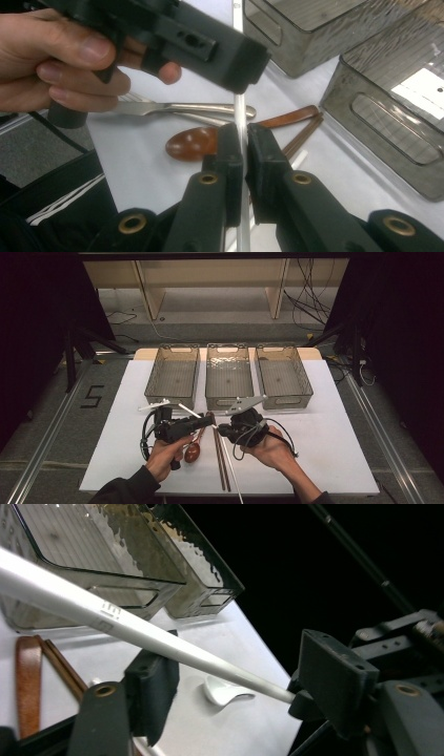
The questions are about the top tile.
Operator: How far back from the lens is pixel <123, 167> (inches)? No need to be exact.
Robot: approx. 10 in
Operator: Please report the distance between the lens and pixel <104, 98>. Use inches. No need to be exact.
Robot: approx. 7 in
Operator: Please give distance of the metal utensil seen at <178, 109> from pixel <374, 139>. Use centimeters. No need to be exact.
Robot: approx. 22 cm
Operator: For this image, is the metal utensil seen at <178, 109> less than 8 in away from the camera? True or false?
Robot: false
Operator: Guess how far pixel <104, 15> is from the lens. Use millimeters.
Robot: approx. 92 mm
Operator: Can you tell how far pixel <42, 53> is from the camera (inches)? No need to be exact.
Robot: approx. 5 in
